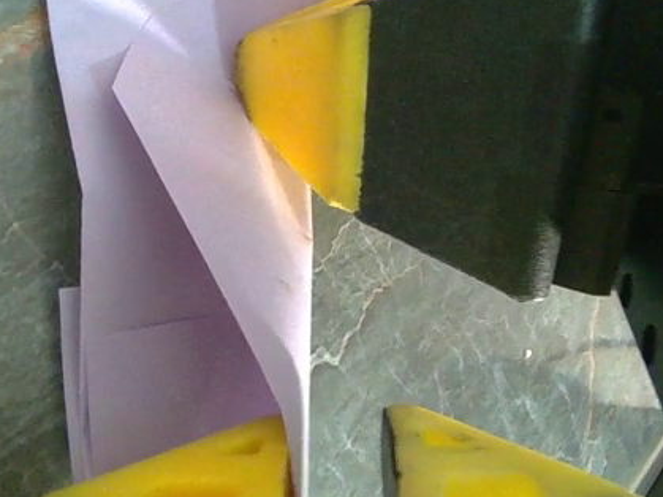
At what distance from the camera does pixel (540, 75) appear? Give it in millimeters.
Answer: Approximately 85 mm
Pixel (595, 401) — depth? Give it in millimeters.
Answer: Approximately 246 mm
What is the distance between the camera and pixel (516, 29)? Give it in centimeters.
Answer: Approximately 8.4 cm
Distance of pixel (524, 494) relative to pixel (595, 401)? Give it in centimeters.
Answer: Approximately 19.7 cm
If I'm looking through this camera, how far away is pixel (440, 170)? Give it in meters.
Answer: Approximately 0.098 m
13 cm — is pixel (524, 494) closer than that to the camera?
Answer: Yes
